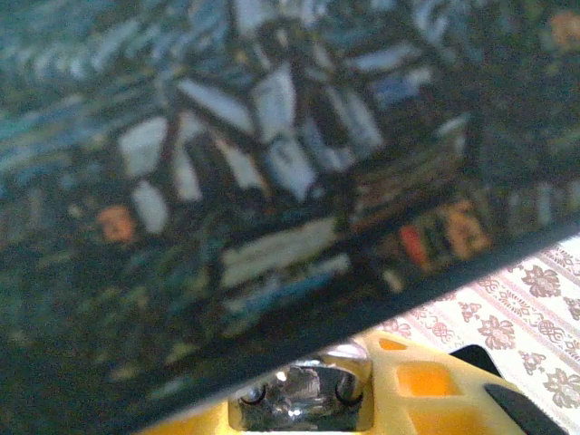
- Say the depth of the spot at 565,381. (Unit: inches)
- Approx. 24.9 inches
- How much distance separates the camera from the spot at 459,392? (Unit: inches)
- Approx. 2.4 inches
- From where this photo was taken, how far away is the spot at 555,269? (Unit: inches)
- Approx. 27.9 inches
